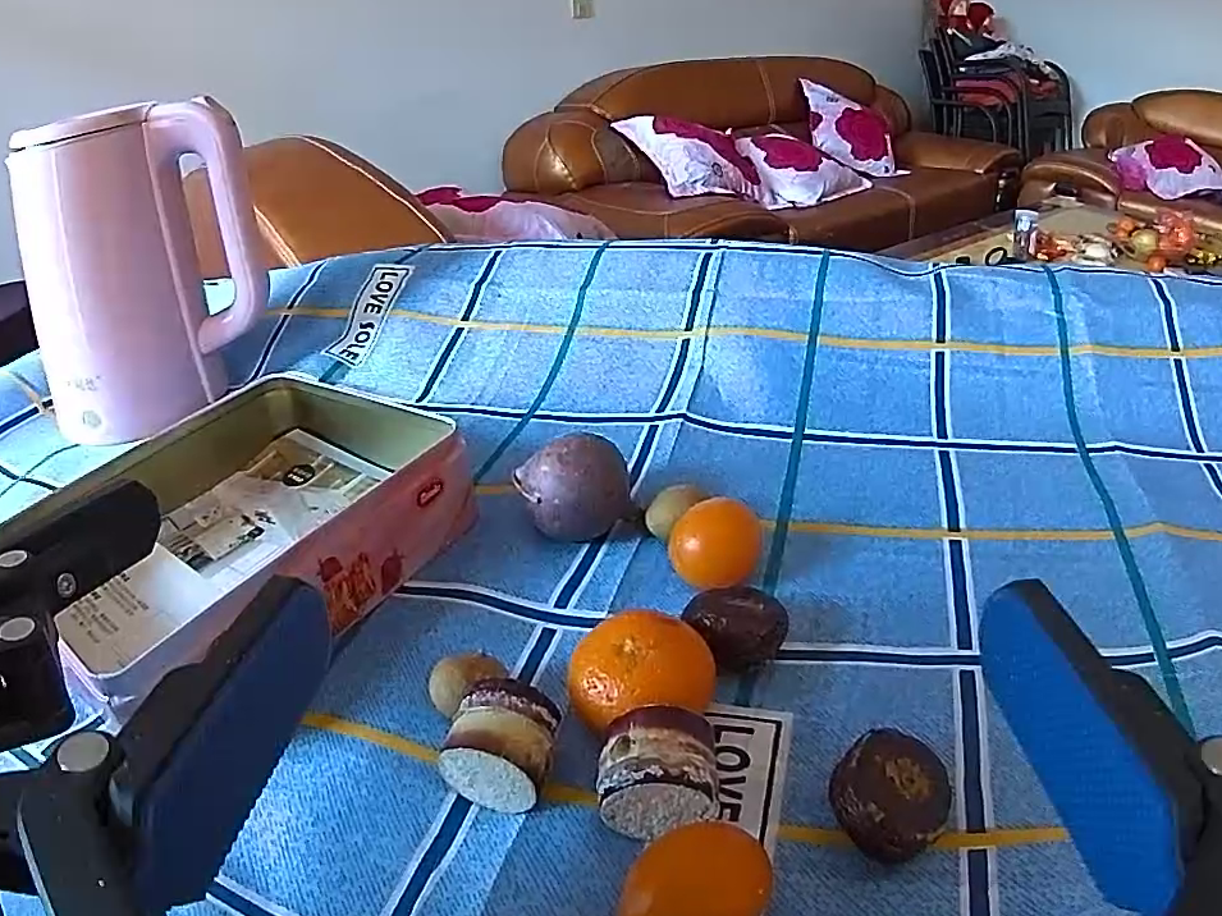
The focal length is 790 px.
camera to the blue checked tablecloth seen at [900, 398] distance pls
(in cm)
42.7 cm
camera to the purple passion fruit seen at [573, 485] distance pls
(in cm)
32.0 cm
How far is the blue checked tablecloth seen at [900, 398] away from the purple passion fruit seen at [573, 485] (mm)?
204 mm
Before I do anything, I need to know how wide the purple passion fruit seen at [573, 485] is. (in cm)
4.8 cm
